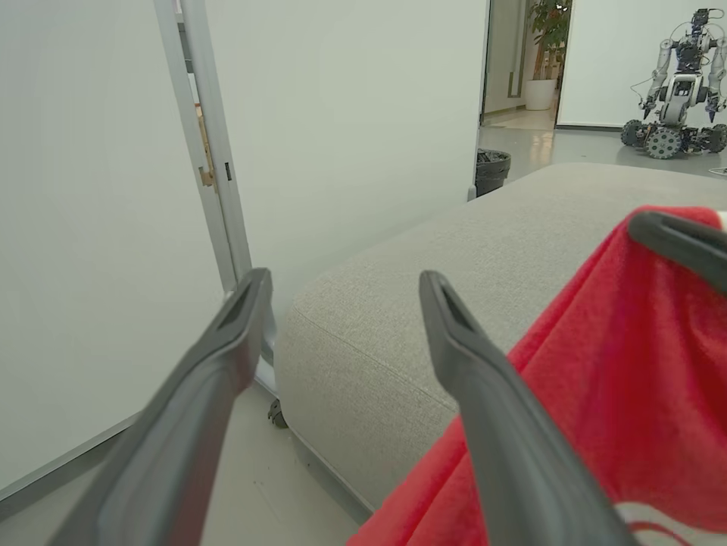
Depth estimate for the dark bin @ (x=491, y=171), please. I need it in cm. Answer: about 141.9 cm
Quick one: depth of the surface at (x=595, y=142) (cm)? Answer: about 330.3 cm
How far off is the surface at (x=662, y=324) from whoever took this picture (cm)? Answer: about 12.0 cm
I want to know how far the surface at (x=232, y=30) is from the camera. I need it in cm. Answer: about 61.3 cm
I want the depth gap: how far behind the surface at (x=616, y=269) is the surface at (x=689, y=63) (cm)? Answer: about 249.0 cm
how far away is the dark bin @ (x=491, y=171) from the surface at (x=616, y=269)
I need it in cm. Answer: about 140.8 cm
